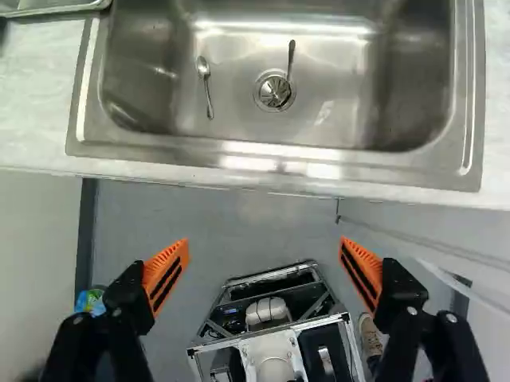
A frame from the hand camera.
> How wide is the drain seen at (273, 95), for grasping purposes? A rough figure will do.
around 10 cm
